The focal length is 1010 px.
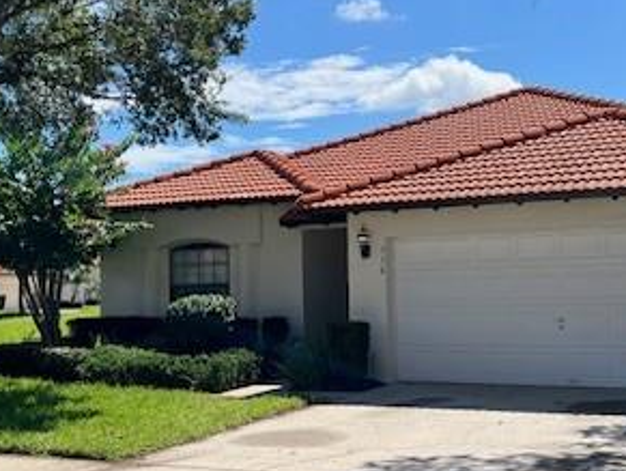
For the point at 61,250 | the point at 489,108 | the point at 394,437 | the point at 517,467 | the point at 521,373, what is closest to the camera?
the point at 517,467

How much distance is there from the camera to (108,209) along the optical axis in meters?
19.6

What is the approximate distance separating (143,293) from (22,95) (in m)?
4.72

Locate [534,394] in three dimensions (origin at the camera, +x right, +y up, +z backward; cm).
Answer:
(302, -217, -1356)

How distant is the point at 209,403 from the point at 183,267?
6.83 meters

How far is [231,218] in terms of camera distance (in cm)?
1890

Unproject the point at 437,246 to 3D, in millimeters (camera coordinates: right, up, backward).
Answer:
(1911, -167, -15335)

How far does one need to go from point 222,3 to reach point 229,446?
24.6ft

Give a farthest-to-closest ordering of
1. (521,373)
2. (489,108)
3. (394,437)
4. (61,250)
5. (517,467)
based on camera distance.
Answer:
(489,108) > (61,250) > (521,373) > (394,437) > (517,467)

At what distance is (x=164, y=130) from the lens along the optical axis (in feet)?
53.1

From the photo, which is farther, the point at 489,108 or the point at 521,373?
the point at 489,108

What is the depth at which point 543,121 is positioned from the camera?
19.0 m

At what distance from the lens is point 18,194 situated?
56.9ft

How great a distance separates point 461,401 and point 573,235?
2.98 metres

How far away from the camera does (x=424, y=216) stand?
15.4m

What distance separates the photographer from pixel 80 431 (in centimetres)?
1123

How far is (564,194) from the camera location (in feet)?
44.5

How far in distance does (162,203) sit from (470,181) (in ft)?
22.0

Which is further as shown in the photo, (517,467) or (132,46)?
(132,46)

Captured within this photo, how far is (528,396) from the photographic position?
13389mm

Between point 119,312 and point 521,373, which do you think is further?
point 119,312

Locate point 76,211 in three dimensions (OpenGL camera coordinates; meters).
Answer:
(-4.12, 0.41, -17.72)

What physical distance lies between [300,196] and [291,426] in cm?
668
